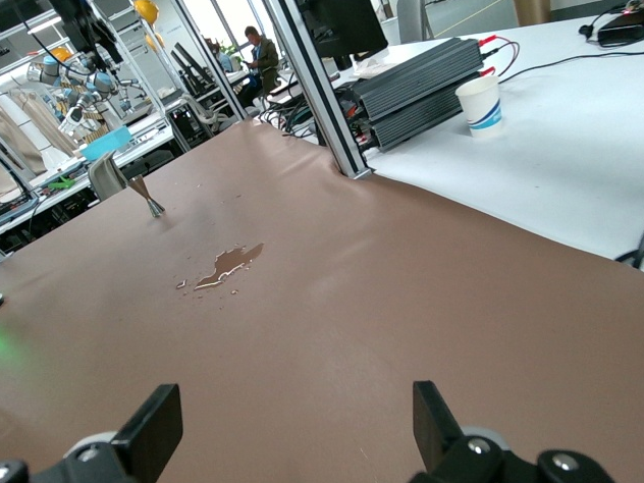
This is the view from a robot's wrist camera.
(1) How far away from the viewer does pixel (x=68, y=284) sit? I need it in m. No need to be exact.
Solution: 0.98 meters.
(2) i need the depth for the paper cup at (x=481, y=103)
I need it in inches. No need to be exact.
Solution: 25 inches.
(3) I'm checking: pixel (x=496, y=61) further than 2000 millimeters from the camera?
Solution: Nope.
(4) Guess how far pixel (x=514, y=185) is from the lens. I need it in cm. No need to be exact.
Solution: 53 centimeters.
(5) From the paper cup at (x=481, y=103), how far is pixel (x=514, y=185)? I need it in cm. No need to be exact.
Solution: 19 centimeters.
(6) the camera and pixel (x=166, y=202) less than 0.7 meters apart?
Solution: Nope.
